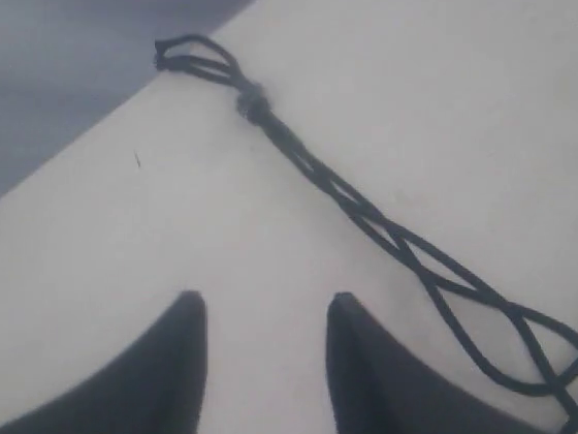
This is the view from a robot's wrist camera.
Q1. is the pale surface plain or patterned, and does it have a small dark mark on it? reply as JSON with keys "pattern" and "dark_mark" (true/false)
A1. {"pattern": "plain", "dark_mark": true}

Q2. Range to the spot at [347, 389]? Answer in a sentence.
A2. The spot at [347, 389] appears at a camera distance of 9.9 centimetres.

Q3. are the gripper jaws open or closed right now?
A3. open

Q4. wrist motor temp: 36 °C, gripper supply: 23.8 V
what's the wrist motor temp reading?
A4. The wrist motor temperature is 36 °C.

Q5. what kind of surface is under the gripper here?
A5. a plain, pale flat surface

